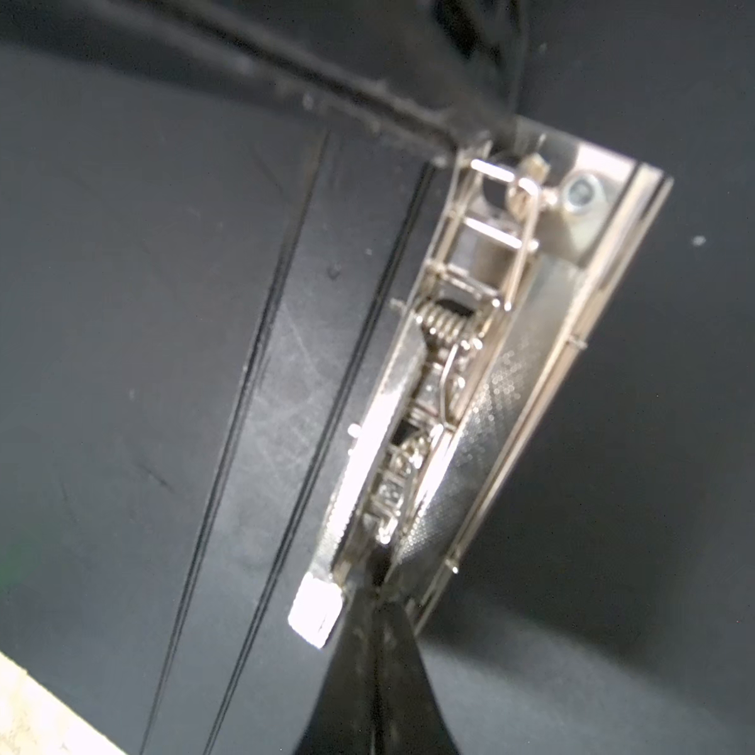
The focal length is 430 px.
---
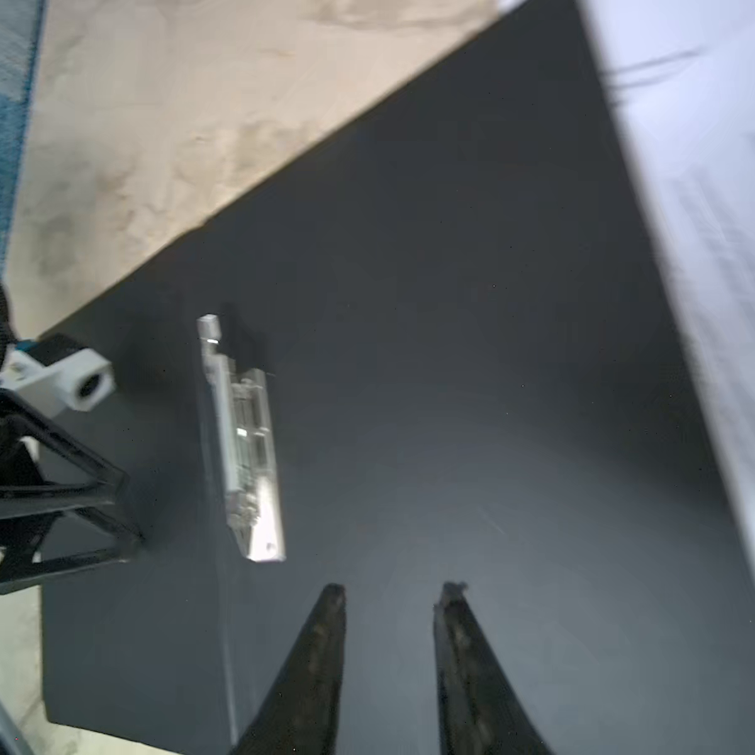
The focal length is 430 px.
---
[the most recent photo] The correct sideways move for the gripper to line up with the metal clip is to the left.
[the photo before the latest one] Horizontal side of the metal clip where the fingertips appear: left
